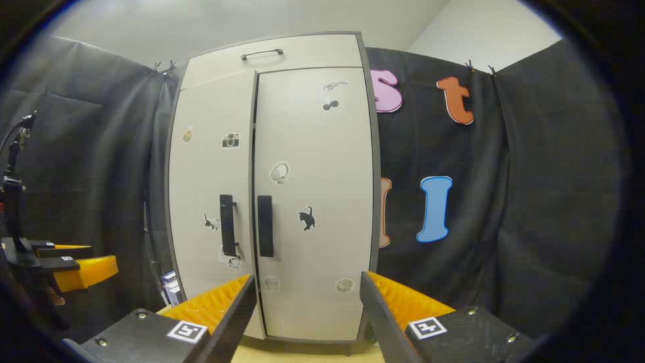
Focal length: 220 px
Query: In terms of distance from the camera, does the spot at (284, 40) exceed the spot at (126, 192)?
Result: no
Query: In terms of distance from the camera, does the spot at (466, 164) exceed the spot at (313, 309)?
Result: yes
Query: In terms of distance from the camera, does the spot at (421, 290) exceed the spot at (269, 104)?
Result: yes
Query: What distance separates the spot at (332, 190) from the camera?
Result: Roughly 45 centimeters.
